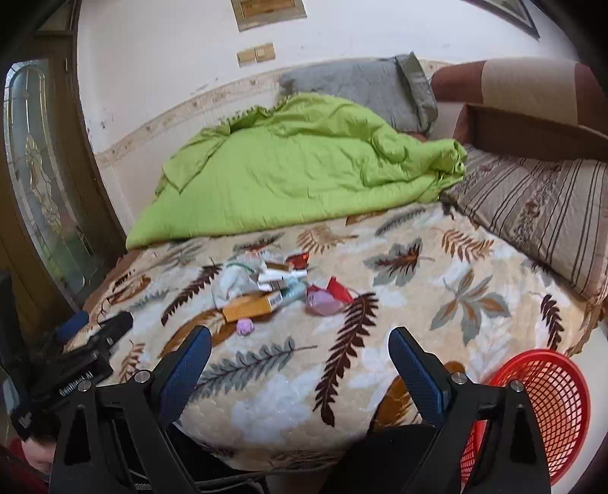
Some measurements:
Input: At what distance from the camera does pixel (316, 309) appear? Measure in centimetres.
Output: Its depth is about 36.7cm.
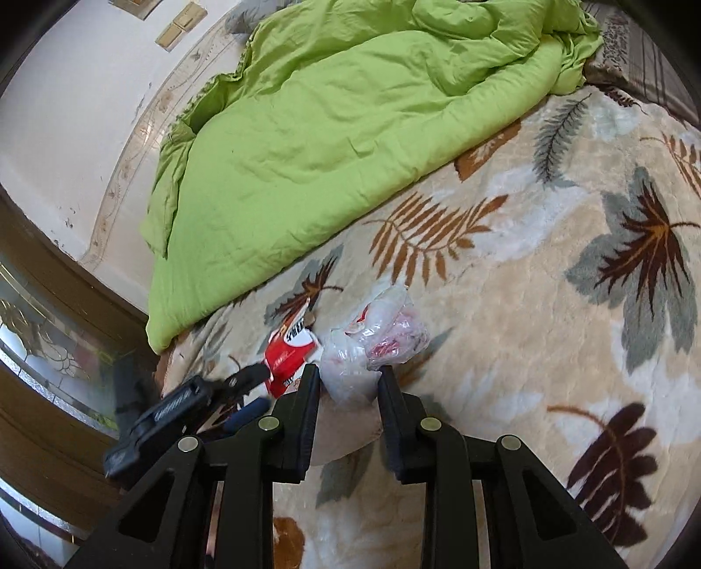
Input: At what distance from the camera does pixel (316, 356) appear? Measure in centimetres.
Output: Its depth is about 24.7cm.
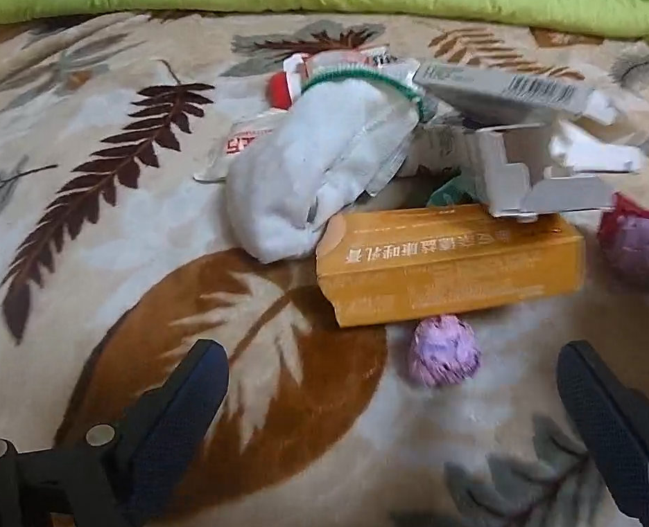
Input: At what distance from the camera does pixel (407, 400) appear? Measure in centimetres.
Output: Its depth is about 16.1cm.
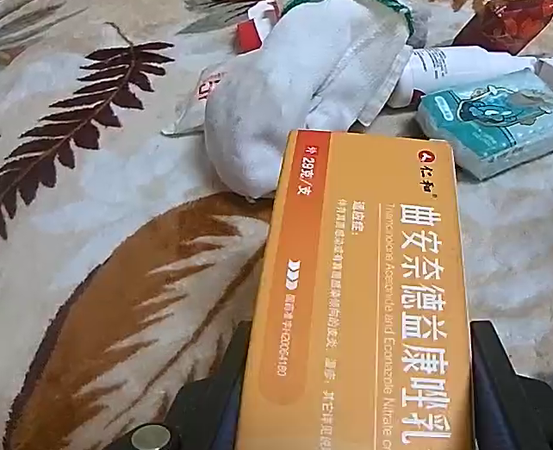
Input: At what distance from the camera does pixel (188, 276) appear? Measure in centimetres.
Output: Its depth is about 19.9cm.
